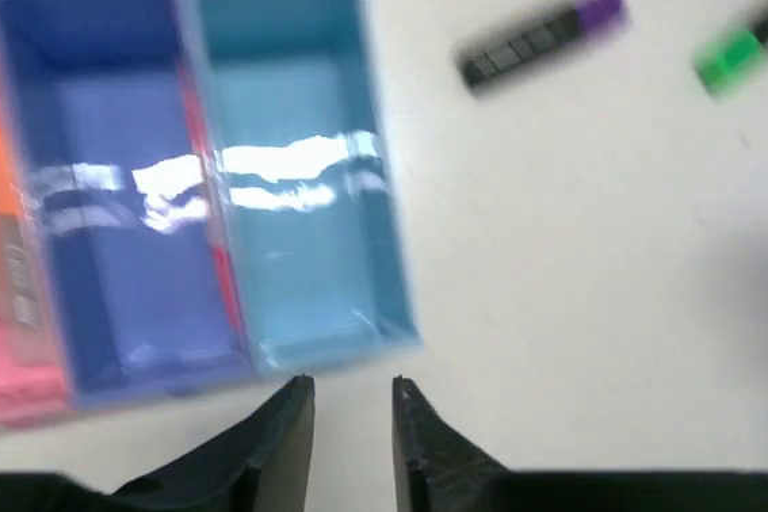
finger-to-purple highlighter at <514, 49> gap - 25.6 cm
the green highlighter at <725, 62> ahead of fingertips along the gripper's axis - 26.5 cm
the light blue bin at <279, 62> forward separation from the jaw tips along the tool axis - 20.7 cm
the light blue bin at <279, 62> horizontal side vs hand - left
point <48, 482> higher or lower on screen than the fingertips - lower
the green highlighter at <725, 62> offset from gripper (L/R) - right: 23.0 cm
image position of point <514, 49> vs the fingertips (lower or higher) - higher
